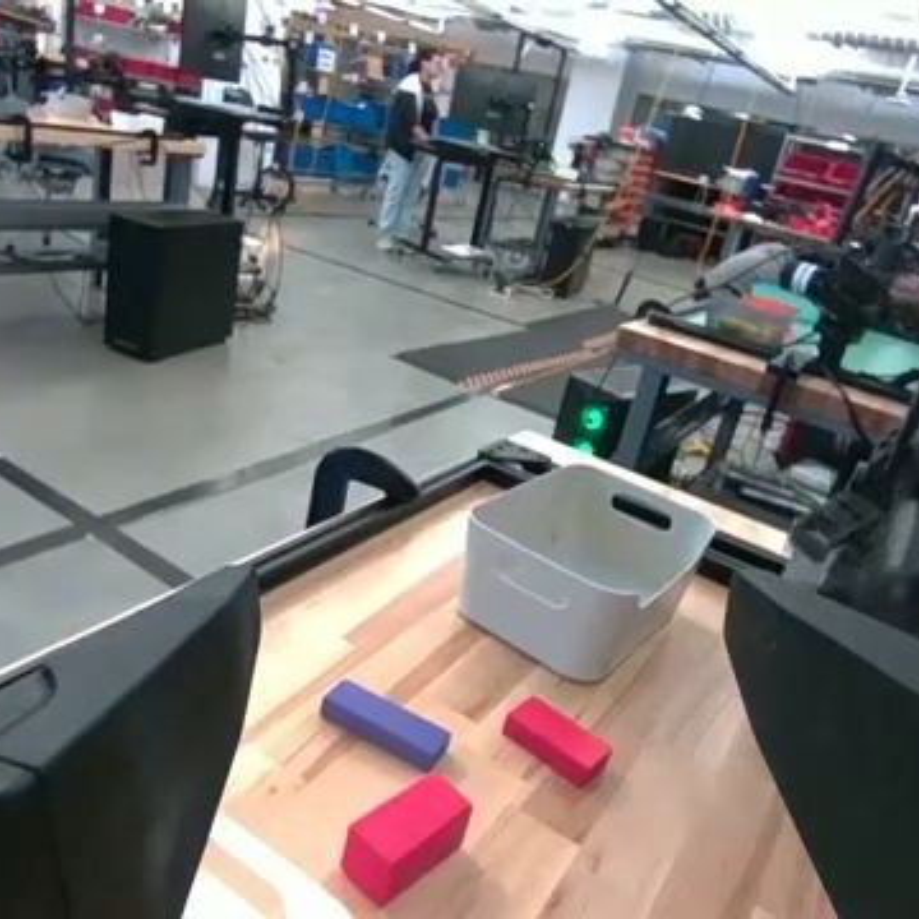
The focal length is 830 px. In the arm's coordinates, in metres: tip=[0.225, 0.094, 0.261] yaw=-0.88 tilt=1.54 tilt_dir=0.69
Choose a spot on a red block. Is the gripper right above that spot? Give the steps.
Red block: at (404, 841)
Going straight down, the gripper lands: below the image
Error right in the image ≈ 0.020 m
Error up in the image ≈ 0.200 m
Image right, in the arm's axes = (cos(yaw), sin(yaw)) = (cos(-0.88), sin(-0.88)) = (0.637, -0.771)
Image up, in the arm's axes = (-sin(yaw), cos(yaw)) = (0.771, 0.637)
Move = error right * image right + error up * image up = 0.020 * (0.637, -0.771) + 0.200 * (0.771, 0.637) = (0.167, 0.112) m
Target = tip + move = (0.225, 0.094) + (0.167, 0.112) = (0.392, 0.206) m
Length of the move = sqrt(0.167^2 + 0.112^2) = 0.201 m
Lined up (within 0.02 m)? 0.201 >= 0.02, so no
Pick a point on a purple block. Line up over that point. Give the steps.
Purple block: at (358, 710)
Going straight down, the gripper lands: below the image
Error right in the image ≈ -0.010 m
Error up in the image ≈ 0.302 m
Image right, in the arm's axes = (cos(yaw), sin(yaw)) = (cos(-0.88), sin(-0.88)) = (0.637, -0.771)
Image up, in the arm's axes = (-sin(yaw), cos(yaw)) = (0.771, 0.637)
Move = error right * image right + error up * image up = -0.010 * (0.637, -0.771) + 0.302 * (0.771, 0.637) = (0.226, 0.200) m
Target = tip + move = (0.225, 0.094) + (0.226, 0.200) = (0.451, 0.294) m
Length of the move = sqrt(0.226^2 + 0.200^2) = 0.302 m
Already lined up (within 0.02 m)? 0.302 >= 0.02, so no
